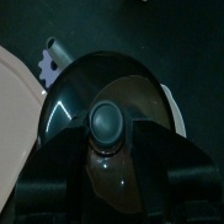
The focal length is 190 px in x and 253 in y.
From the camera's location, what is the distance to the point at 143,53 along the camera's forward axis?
0.25 m

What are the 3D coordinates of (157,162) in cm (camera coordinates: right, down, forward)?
(1.9, 1.6, 8.6)

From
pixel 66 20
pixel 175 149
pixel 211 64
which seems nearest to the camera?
pixel 175 149

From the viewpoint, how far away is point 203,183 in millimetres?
75

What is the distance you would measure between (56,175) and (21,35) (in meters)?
0.27

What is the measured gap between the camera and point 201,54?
0.777 ft

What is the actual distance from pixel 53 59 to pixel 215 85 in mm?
198

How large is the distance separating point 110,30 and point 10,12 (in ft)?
0.57

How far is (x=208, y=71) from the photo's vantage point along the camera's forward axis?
0.766ft

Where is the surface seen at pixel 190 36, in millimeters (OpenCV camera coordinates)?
(96, -70, 241)

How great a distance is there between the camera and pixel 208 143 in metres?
0.23

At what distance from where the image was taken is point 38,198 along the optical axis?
70mm

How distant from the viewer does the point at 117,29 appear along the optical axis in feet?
0.85

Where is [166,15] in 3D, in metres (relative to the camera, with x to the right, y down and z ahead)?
(0.071, -0.094, 0.250)

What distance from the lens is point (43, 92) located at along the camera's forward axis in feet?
0.86

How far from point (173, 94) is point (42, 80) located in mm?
178

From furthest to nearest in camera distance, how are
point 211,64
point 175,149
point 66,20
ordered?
point 66,20, point 211,64, point 175,149

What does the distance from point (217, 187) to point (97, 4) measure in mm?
245

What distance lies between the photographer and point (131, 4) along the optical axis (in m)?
0.26

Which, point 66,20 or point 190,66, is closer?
point 190,66

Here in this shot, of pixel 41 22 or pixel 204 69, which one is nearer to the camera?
pixel 204 69

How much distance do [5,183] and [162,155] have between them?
259 millimetres
